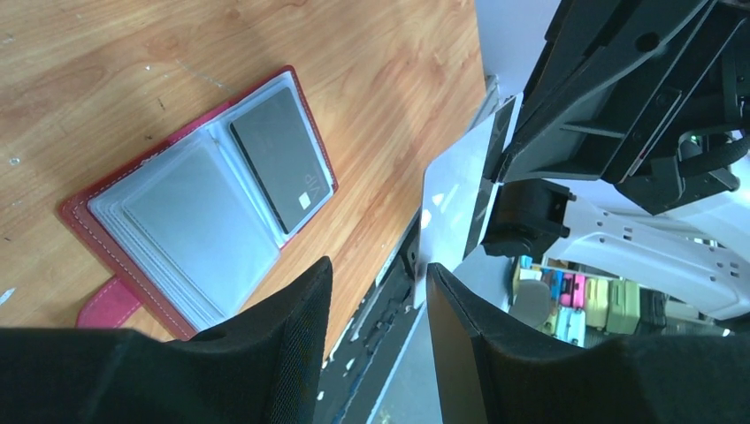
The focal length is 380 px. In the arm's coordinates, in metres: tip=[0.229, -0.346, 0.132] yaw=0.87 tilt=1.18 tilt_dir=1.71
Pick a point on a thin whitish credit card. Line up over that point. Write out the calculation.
Thin whitish credit card: pixel (451, 208)
Spot straight below the gripper: (208, 234)
Error right in the image ≈ 0.008 m
Error up in the image ≈ 0.023 m
Image right, in the arm's axes = (cos(yaw), sin(yaw)) = (cos(0.87), sin(0.87)) = (0.645, 0.764)
Image up, in the arm's axes = (-sin(yaw), cos(yaw)) = (-0.764, 0.645)
Move = error right · image right + error up · image up = 0.008 · (0.645, 0.764) + 0.023 · (-0.764, 0.645) = (-0.012, 0.021) m
Target = tip + move = (0.229, -0.346) + (-0.012, 0.021) = (0.217, -0.325) m
Distance to move = √((-0.012)² + 0.021²) = 0.024 m
Lined up to begin with (within 0.02 m)? 0.024 ≥ 0.02, so no
